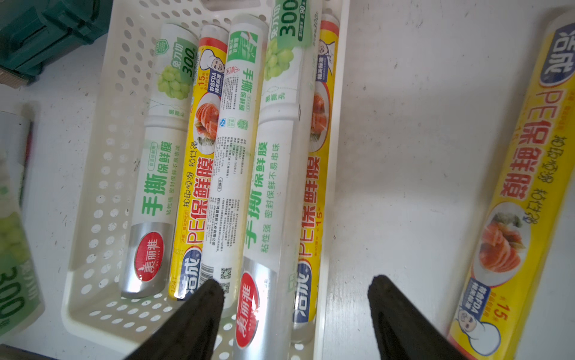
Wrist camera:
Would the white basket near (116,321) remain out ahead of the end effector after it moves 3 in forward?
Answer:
nope
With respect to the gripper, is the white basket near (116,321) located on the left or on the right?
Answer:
Left, that's it.
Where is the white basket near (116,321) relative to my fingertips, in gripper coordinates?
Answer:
It's 6.9 in to the left, 4.9 in down and 2.3 in forward in the gripper's frame.
